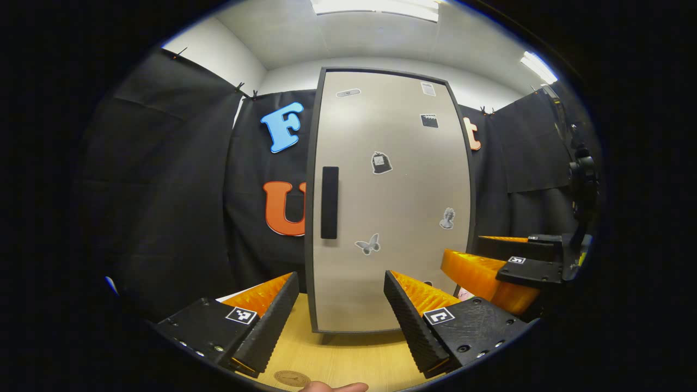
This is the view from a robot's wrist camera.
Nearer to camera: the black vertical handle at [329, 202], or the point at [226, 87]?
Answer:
Pretty sure it's the black vertical handle at [329, 202].
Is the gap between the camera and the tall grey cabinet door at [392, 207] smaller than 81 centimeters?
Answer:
Yes.
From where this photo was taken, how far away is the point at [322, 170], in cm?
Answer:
Roughly 31 centimeters.
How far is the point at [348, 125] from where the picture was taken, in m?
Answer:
I'd say 0.34 meters.
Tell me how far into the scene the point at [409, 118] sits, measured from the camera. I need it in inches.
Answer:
The depth is 13 inches.
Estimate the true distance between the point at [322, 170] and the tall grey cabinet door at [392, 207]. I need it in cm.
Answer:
They're about 16 centimeters apart.
